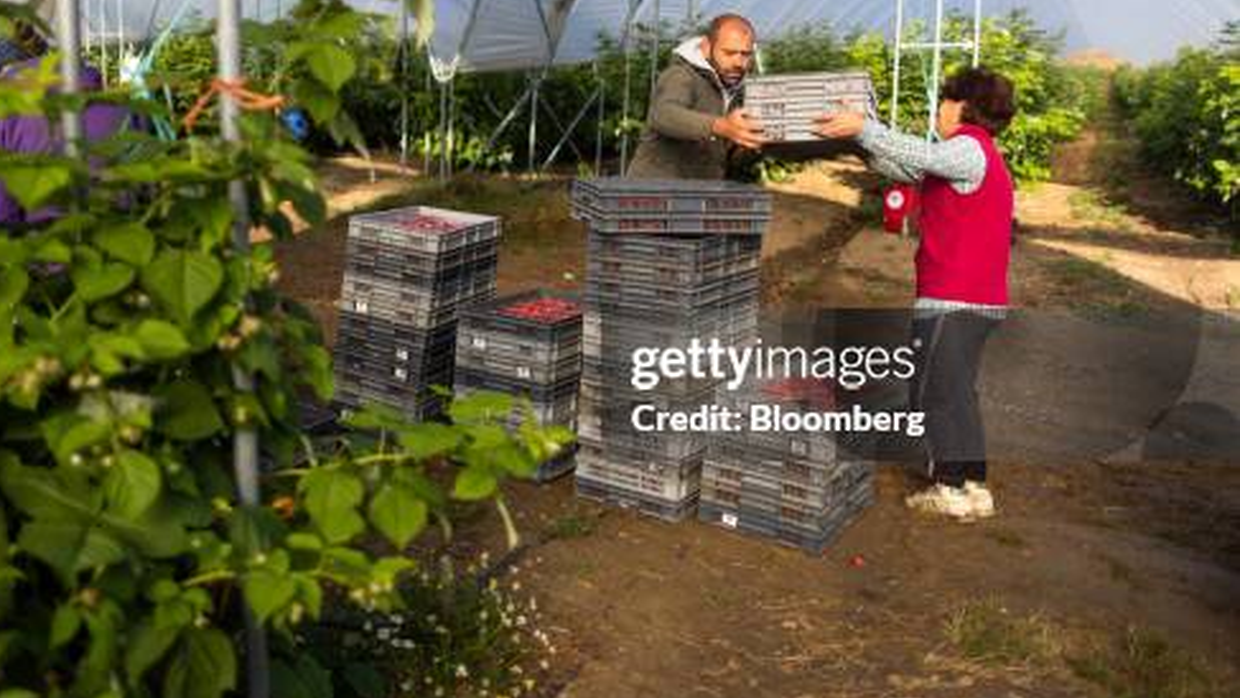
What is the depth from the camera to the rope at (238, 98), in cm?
171.5
